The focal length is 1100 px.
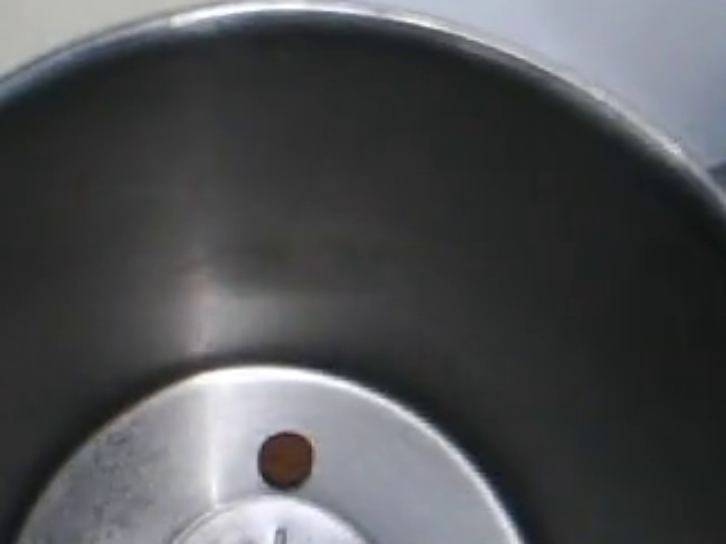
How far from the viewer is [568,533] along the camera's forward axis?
0.080 metres

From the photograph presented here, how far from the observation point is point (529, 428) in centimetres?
9.3

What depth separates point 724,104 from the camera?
201mm

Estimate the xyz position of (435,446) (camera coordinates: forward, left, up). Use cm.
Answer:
(9.9, -0.6, -1.5)

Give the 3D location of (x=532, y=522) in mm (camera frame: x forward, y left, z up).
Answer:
(83, -12, -18)

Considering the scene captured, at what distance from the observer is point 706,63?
0.670 ft

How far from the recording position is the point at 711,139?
0.199 m

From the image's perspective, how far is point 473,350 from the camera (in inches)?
3.71

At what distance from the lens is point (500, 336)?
9.2 cm

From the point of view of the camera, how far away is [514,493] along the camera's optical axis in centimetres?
9.3

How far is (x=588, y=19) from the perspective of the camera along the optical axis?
0.208 metres
